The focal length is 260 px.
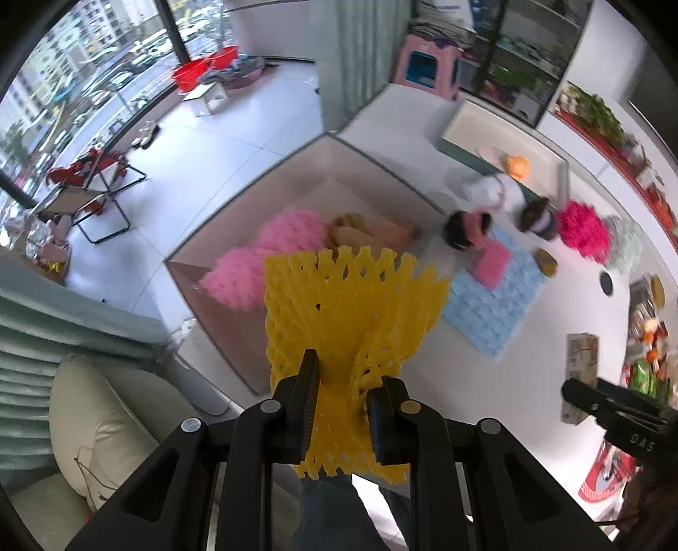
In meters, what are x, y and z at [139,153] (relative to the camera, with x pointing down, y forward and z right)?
(-1.012, 1.310, -1.503)

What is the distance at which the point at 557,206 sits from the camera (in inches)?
15.19

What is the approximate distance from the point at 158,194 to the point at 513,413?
1703 mm

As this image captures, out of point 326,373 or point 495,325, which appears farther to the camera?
point 495,325

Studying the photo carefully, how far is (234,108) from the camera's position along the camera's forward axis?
4.411 feet

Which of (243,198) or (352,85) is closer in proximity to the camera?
(243,198)

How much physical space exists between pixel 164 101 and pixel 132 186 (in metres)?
0.93

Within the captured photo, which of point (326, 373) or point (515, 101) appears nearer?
point (326, 373)

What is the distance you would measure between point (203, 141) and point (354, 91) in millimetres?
942

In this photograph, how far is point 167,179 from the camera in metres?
1.18

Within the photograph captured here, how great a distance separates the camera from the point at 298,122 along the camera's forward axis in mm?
1234

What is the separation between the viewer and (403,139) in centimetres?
44.3

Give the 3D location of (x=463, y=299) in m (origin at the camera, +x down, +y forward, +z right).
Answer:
(0.014, 0.339, 0.170)

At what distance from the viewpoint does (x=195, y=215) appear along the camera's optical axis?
3.527 feet

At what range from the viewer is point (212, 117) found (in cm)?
133.5

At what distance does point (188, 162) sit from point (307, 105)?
0.78 metres

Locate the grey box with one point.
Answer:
(237,348)

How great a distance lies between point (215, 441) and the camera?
2.42 inches
